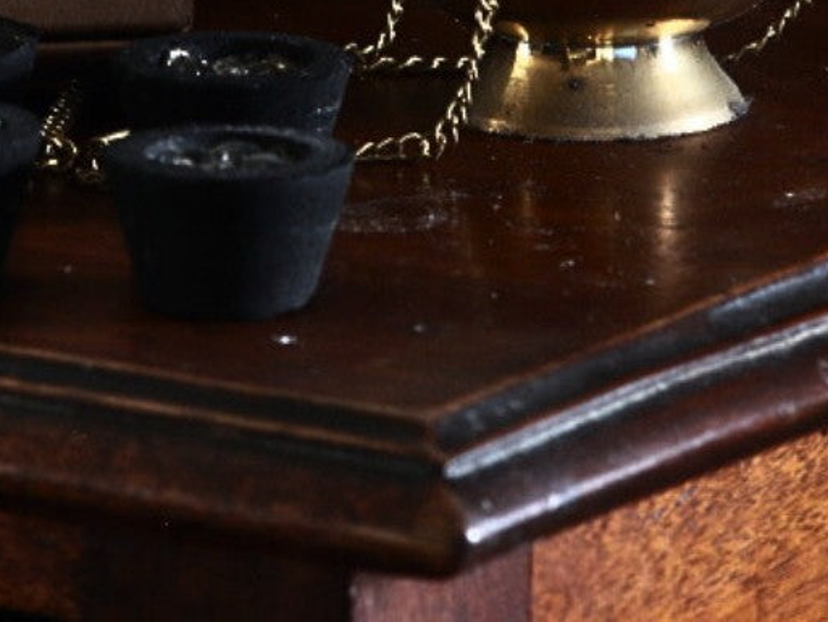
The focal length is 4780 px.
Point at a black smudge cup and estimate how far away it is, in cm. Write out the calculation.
Position in the image: (228, 215)
Endpoints: (118, 215), (338, 215)
Apparent span = 338 - 118 = 220 px
True span ~ 2.7 cm
Depth = focal length * true span / apparent span = 4780 * 2.7 / 220 = 58.7 cm
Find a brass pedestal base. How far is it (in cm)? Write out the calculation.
Position in the image: (604, 89)
Endpoints: (475, 92), (736, 89)
Apparent span = sqrt((736 - 475)**2 + (92 - 89)**2) = 261 px
True span ~ 3.6 cm
Depth = focal length * true span / apparent span = 4780 * 3.6 / 261 = 65.9 cm
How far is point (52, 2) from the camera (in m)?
0.67
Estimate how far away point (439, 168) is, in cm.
64.8
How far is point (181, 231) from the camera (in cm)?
58.3
